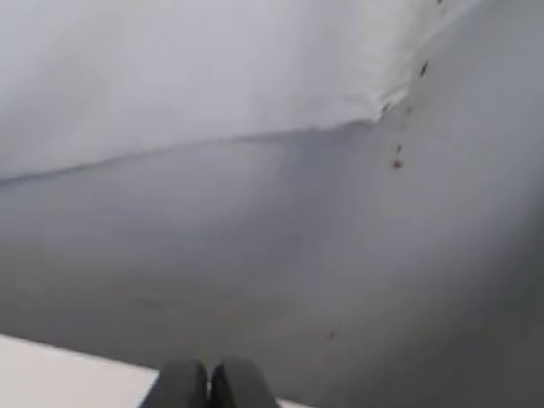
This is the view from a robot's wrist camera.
Input: How far away from the viewer does point (359, 264) sit (centimeters)?
Output: 99.6
Input: What's the z-distance of point (43, 255) from the camera (centimeters)?
Output: 101.0
Input: Which is at a greater distance from the camera, point (364, 306) or point (206, 68)?
Output: point (364, 306)
Input: Estimate depth: point (306, 313). (in centimeters)
Output: 103.3
Input: Tell me the distance from the viewpoint to point (75, 141). (in centimeters)
Output: 93.0
Input: From the camera, how far is point (479, 242) (centimeters)?
Output: 97.5
Input: Give an estimate of the distance between point (364, 306) and point (479, 242). (in centimeters)
Output: 16.3
